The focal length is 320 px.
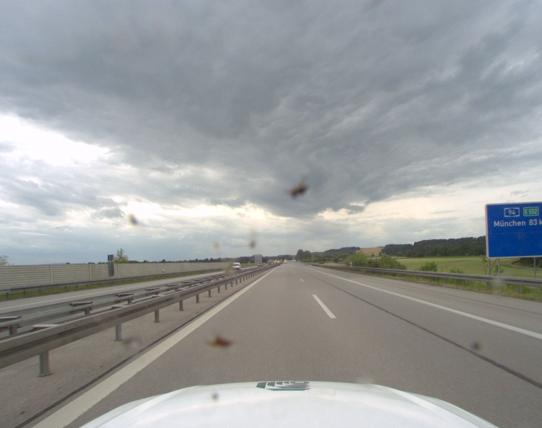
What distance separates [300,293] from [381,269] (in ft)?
59.3

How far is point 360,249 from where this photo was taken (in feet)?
158

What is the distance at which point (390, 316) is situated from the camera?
8120mm

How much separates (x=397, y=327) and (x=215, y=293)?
1037 centimetres

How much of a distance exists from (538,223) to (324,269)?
49.0 feet

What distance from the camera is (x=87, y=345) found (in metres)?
5.99

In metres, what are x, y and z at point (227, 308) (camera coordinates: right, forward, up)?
(-1.40, 10.16, -3.04)

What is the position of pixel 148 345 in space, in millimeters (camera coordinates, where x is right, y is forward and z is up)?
(-2226, 5633, -2348)

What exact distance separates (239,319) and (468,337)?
5.23 meters

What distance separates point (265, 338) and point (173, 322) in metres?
3.02

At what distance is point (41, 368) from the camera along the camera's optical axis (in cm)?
466

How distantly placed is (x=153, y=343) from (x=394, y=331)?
4850 millimetres

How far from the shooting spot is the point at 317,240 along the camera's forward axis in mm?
27383

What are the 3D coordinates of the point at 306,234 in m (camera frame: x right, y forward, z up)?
(3.02, 27.41, -1.80)

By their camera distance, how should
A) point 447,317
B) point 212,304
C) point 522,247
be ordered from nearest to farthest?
point 447,317 < point 212,304 < point 522,247

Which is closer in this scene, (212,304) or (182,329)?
(182,329)

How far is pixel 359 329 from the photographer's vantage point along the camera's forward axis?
660 centimetres

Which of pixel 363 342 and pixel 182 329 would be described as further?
pixel 182 329

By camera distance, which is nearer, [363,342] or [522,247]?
[363,342]

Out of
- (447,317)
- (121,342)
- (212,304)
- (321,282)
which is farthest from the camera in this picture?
(321,282)

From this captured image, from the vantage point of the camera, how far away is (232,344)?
5659mm

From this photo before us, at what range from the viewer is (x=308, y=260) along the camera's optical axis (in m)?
27.1

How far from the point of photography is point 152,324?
780 cm
